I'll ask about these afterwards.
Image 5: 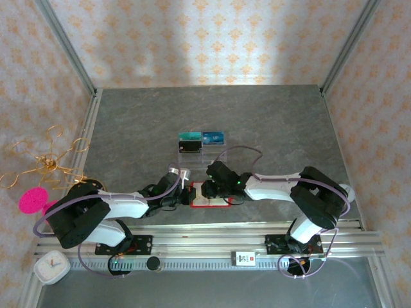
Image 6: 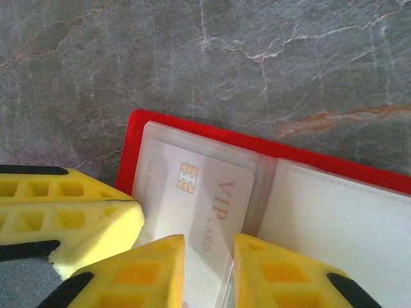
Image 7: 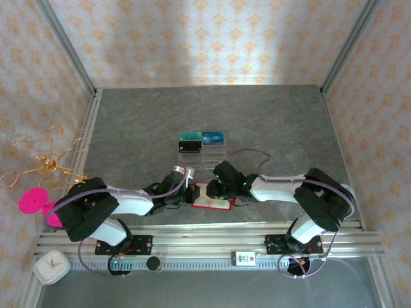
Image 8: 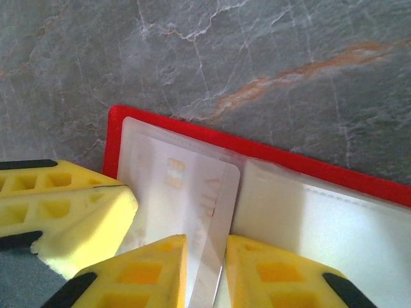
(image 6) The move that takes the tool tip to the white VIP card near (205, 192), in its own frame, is 1 millimetre to the left, 13 millimetres up and 16 millimetres forward.
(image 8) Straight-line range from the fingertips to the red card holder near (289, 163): 42 millimetres.
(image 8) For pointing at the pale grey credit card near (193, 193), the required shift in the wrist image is up.
